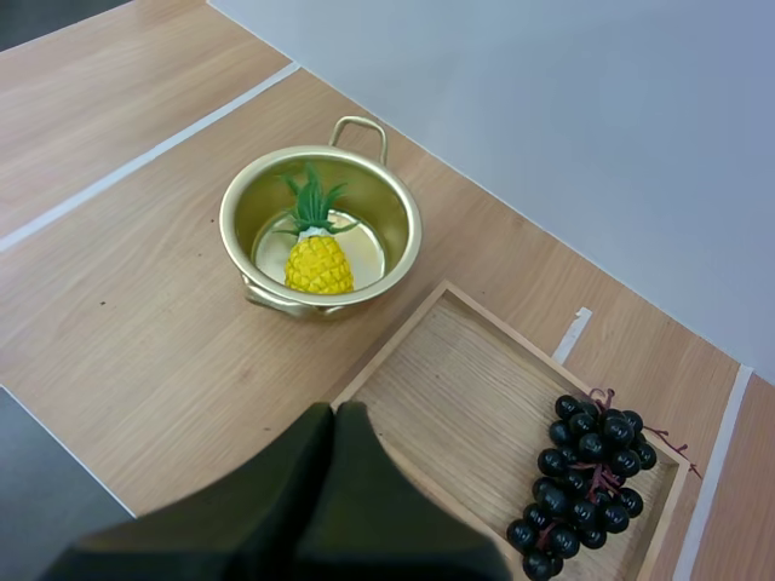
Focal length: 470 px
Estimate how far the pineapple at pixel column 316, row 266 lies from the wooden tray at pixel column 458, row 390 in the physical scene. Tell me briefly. 15.8 cm or so.
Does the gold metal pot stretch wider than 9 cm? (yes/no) yes
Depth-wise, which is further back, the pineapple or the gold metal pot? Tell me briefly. the gold metal pot
